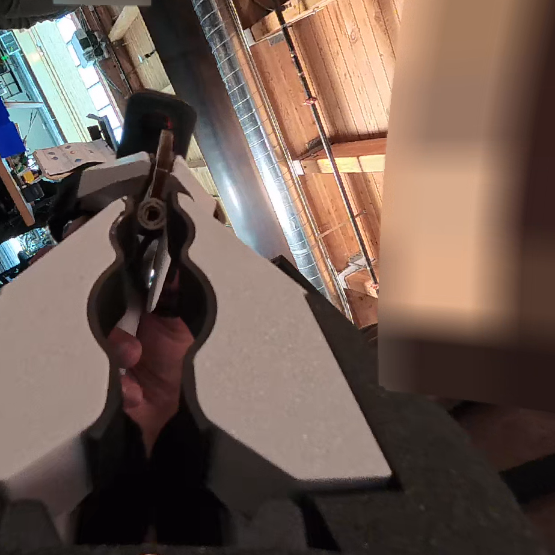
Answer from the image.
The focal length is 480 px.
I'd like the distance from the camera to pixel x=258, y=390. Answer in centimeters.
7.9 cm
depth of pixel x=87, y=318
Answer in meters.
0.084 m
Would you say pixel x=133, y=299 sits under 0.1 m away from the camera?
no
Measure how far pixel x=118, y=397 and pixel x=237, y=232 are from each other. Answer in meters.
4.842 m
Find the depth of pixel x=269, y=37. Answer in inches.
169.3 in
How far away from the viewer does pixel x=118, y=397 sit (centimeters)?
7.2 cm
